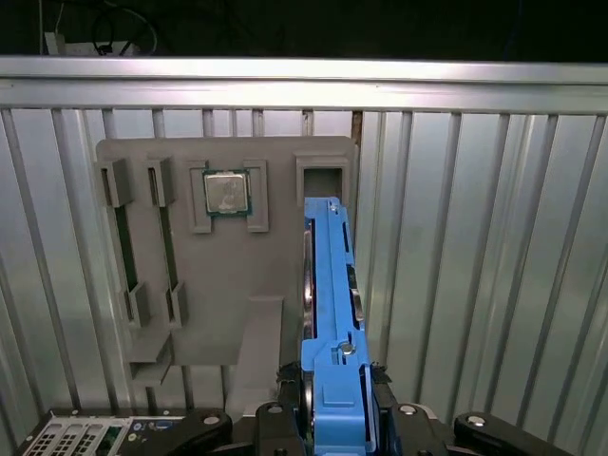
Q: the depth at the grey fixture plate @ (191, 314)?
[A] 351 mm
[B] 110 mm
[C] 61 mm
[D] 196 mm
A: A
Q: closest to cam between the processor chip @ (226, 193) and the disk @ (328, 286)?
[A] the processor chip
[B] the disk
A: B
Q: Checking: how far is the disk @ (328, 286) from pixel (352, 296), in mm?
A: 12 mm
